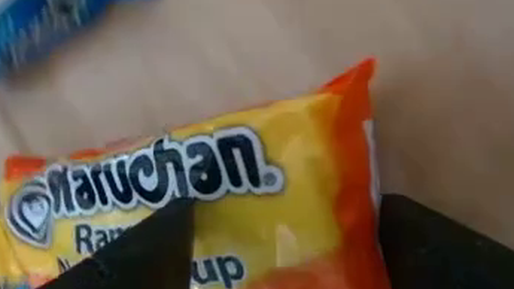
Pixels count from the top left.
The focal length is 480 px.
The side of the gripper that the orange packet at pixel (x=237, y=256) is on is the left.
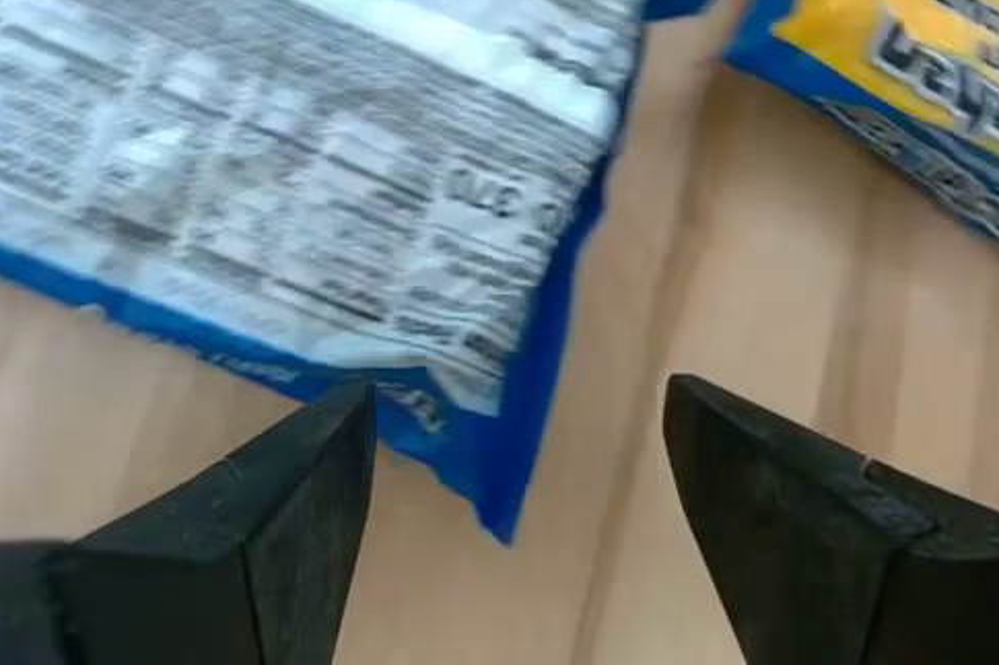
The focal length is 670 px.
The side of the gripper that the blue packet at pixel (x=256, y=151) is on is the left.
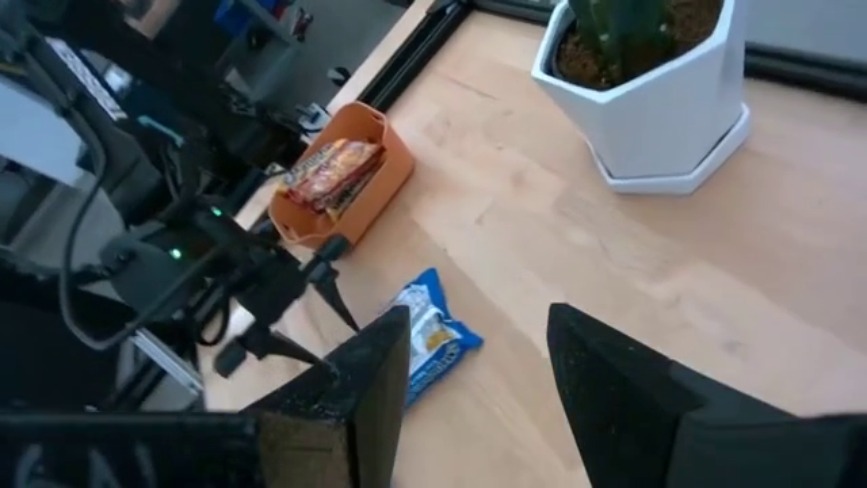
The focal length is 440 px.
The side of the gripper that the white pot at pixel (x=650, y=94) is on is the right.
